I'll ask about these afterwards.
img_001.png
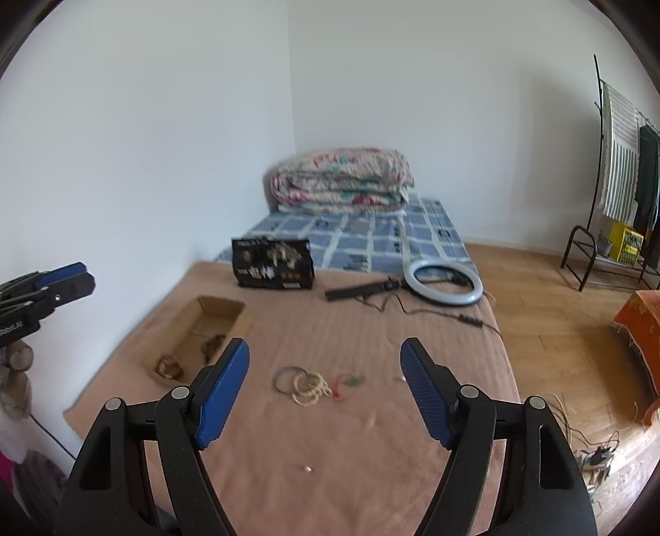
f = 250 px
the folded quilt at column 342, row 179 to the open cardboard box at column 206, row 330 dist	96 centimetres
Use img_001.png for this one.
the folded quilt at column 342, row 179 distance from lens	120 centimetres
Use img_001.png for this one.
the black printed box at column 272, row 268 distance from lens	70 centimetres
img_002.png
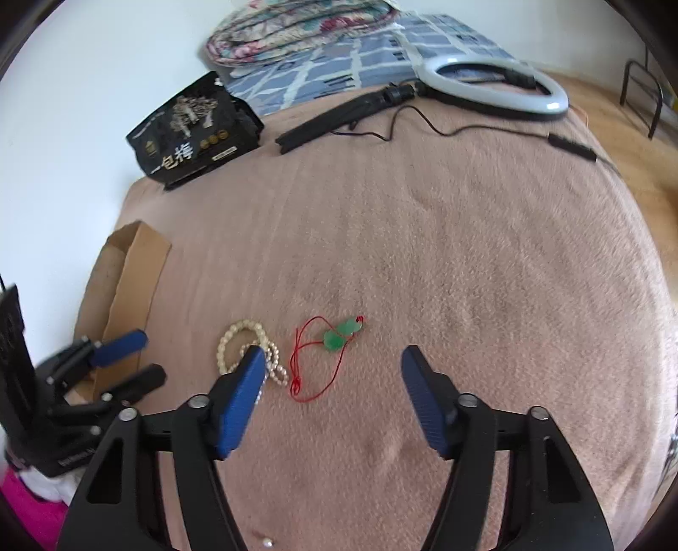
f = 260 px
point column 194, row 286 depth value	27 centimetres
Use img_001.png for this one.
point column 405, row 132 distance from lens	139 centimetres
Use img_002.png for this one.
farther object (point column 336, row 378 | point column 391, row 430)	point column 336, row 378
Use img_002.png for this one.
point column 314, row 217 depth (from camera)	25 centimetres
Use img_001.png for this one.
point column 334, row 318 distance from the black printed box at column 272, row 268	22 centimetres
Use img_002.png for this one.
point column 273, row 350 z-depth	20 centimetres
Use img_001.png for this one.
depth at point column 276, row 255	68 centimetres
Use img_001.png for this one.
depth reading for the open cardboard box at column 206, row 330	57 centimetres
